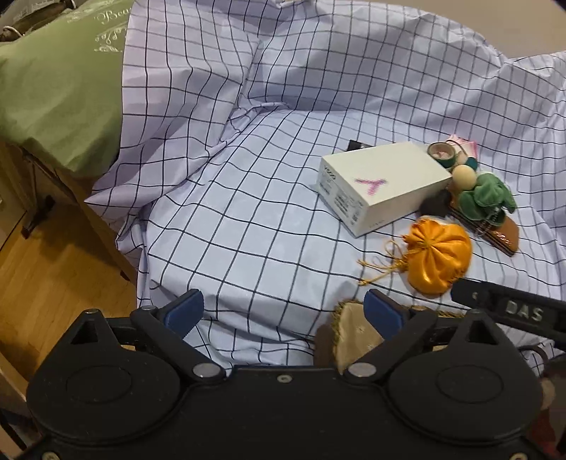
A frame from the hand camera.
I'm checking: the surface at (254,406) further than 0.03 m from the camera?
Yes.

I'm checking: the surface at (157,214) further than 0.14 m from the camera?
Yes.

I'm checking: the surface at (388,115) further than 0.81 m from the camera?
No.

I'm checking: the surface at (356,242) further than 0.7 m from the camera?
No.

